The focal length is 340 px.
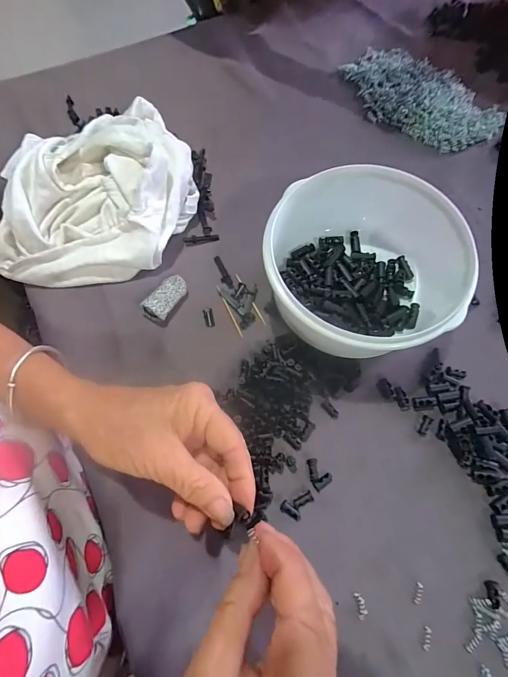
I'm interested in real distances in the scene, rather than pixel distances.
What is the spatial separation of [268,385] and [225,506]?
0.114m

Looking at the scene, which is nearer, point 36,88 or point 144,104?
point 144,104

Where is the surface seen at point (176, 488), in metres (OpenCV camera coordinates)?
(-0.045, 0.088, 0.201)

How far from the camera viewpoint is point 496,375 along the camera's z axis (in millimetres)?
307

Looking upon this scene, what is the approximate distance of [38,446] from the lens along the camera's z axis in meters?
0.231

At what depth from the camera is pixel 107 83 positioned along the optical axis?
42.2cm

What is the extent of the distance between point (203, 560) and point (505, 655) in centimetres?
22.1

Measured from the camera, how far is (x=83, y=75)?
0.427 m

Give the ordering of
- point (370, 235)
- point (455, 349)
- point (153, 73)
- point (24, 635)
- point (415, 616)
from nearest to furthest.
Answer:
point (24, 635) < point (415, 616) < point (455, 349) < point (370, 235) < point (153, 73)

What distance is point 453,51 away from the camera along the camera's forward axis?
44.1 cm

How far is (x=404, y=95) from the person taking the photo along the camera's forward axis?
0.404 metres

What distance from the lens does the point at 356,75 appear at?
1.399 feet

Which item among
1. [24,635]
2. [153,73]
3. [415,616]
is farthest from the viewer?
[153,73]

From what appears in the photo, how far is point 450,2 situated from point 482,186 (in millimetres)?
297

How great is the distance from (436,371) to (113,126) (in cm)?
37.9

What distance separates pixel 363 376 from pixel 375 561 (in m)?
0.144

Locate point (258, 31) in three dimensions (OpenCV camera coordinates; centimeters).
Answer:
(0.6, -40.4, 45.3)

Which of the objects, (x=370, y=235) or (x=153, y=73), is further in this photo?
(x=153, y=73)

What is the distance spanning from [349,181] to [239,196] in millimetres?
133

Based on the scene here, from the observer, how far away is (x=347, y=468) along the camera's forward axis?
290mm

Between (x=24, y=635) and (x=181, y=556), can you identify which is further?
(x=181, y=556)

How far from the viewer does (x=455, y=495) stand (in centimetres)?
27.8

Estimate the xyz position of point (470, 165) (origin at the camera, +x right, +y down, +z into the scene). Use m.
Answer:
(0.241, -0.193, 0.385)
